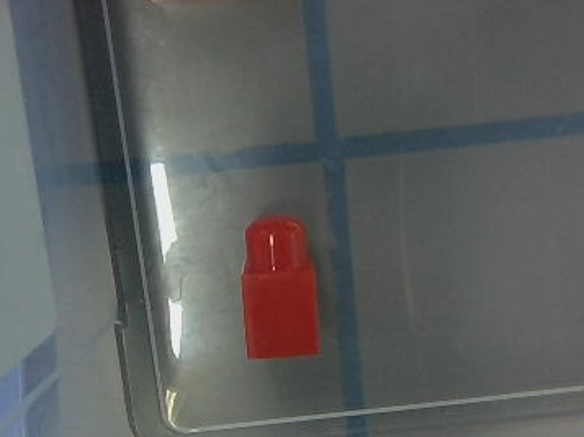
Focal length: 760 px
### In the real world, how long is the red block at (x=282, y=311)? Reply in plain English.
The longest side of the red block at (x=282, y=311) is approximately 5.9 cm.

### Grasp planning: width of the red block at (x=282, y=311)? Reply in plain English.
The real-world width of the red block at (x=282, y=311) is close to 3.1 cm.

